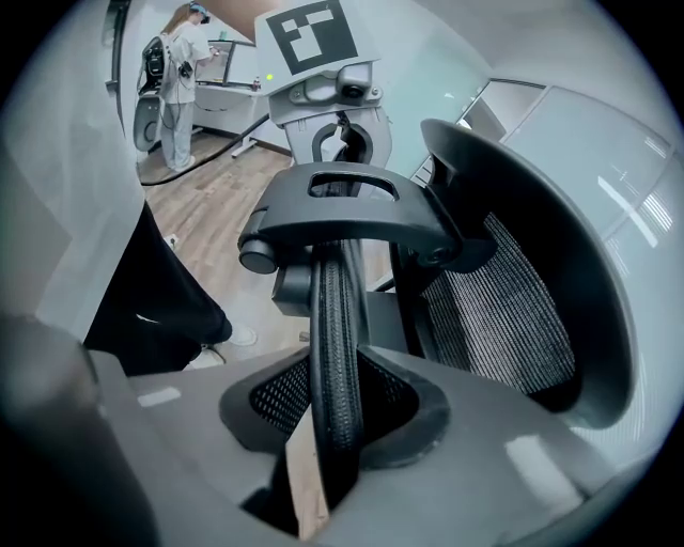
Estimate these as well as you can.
Give the 3D distance separating point column 244, row 354 and point column 217, row 212. Tell me briefly.
Answer: Looks like 1231 mm.
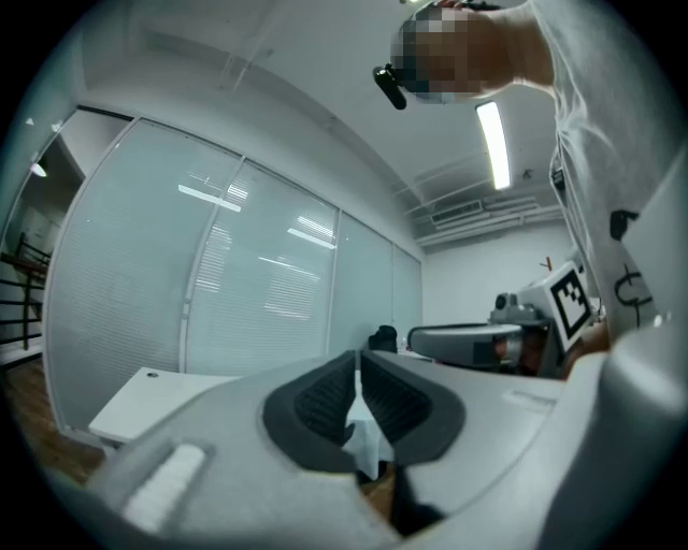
Give the 3D distance separating point column 316, row 293 and point column 344, row 158. Tell me briefly.
Answer: Looks like 2340 mm.
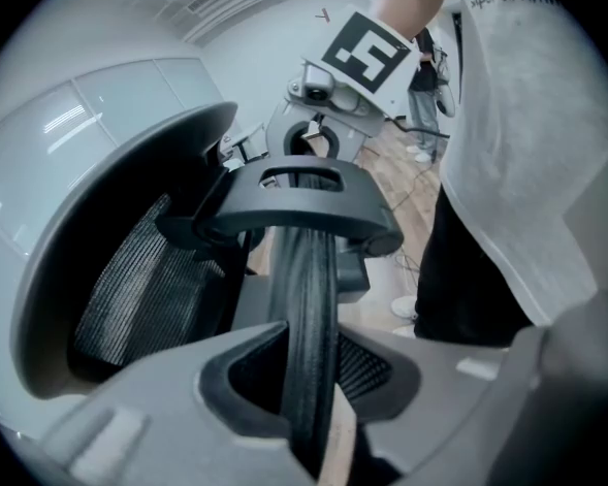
Give the 3D distance separating point column 277, row 127 and point column 400, row 168. Tell me briefly.
Answer: Looks like 2151 mm.
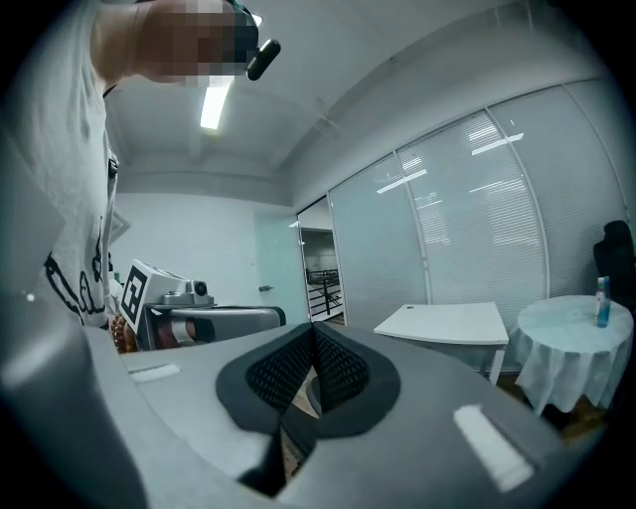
Give the 3D distance separating point column 354, row 184 and point column 368, row 157. Tell me briefly.
Answer: Looks like 488 mm.
